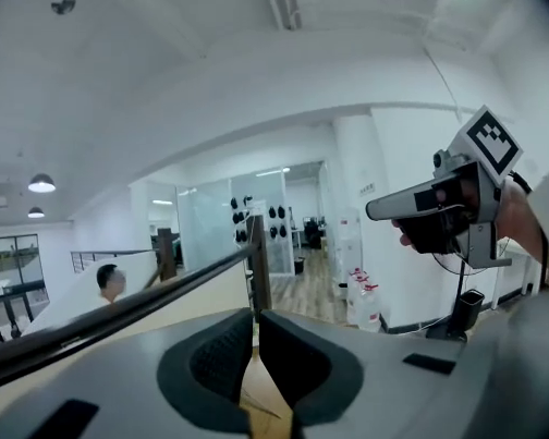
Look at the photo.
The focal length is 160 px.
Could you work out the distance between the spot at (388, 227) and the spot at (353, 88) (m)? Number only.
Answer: 1.31
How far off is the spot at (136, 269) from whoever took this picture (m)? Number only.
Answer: 1.54
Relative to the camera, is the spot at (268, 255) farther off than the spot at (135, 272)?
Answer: yes
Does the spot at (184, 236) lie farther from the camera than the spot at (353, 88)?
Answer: yes
